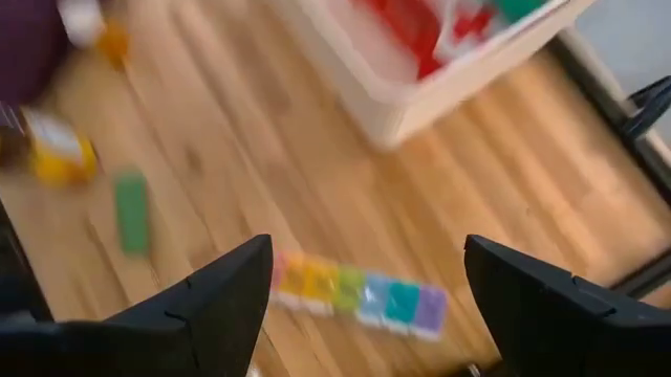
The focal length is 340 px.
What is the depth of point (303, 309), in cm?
41.7
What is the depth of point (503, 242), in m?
0.415
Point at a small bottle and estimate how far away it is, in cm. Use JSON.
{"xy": [40, 141], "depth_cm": 37.6}
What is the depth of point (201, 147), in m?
0.454
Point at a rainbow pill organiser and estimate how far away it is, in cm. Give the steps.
Position in the image: (322, 287)
Opposite edges: (352, 317), (363, 270)
Apparent size = sqrt((363 - 352)**2 + (317 - 270)**2) = 48 px
True size ~ 5.8 cm
Distance = focal length * true size / apparent size = 340 * 5.8 / 48 = 41.1 cm
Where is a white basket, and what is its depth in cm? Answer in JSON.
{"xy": [394, 105], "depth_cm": 24.2}
